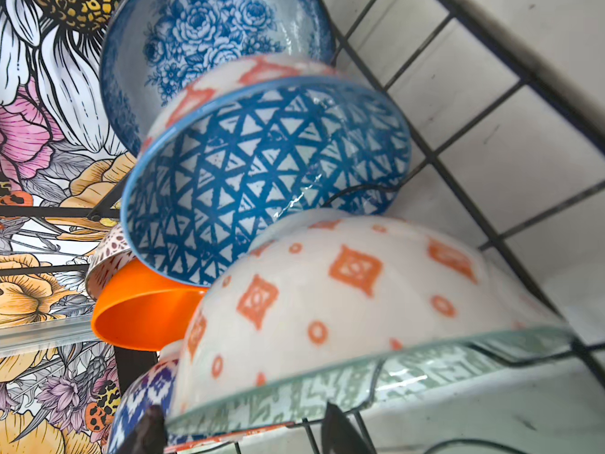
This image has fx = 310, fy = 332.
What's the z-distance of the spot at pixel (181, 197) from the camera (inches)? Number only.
5

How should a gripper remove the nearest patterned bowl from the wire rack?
It should grasp the rim gently but securely and lift slowly, avoiding knocks against the neighbouring bowls and wires.

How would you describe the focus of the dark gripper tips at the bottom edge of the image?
Blurred and out of focus.

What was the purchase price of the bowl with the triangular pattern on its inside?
The photo cannot reveal its price.

